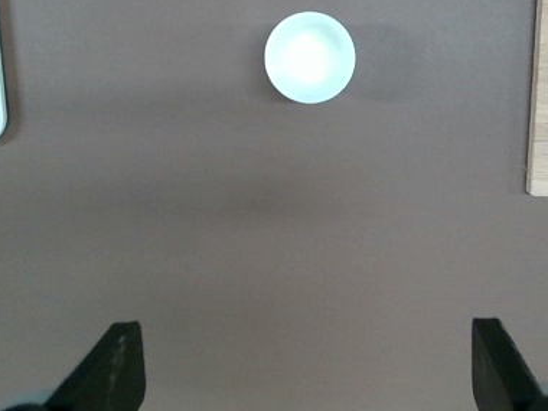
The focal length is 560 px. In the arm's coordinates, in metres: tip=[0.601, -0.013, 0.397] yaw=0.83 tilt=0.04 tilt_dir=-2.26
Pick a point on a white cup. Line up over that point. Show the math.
White cup: at (309, 54)
Spot straight below the gripper: (345, 137)
Error right in the picture ≈ -0.028 m
Error up in the picture ≈ 0.083 m
Picture right, in the arm's axes = (cos(yaw), sin(yaw)) = (cos(0.83), sin(0.83)) = (0.675, 0.738)
Picture up, in the arm's axes = (-sin(yaw), cos(yaw)) = (-0.738, 0.675)
Move = error right × picture right + error up × picture up = -0.028 × (0.675, 0.738) + 0.083 × (-0.738, 0.675) = (-0.080, 0.035) m
Target = tip + move = (0.601, -0.013) + (-0.080, 0.035) = (0.521, 0.022) m
Distance to move = √((-0.080)² + 0.035²) = 0.087 m
Lined up to begin with (within 0.02 m)? 0.087 ≥ 0.02, so no
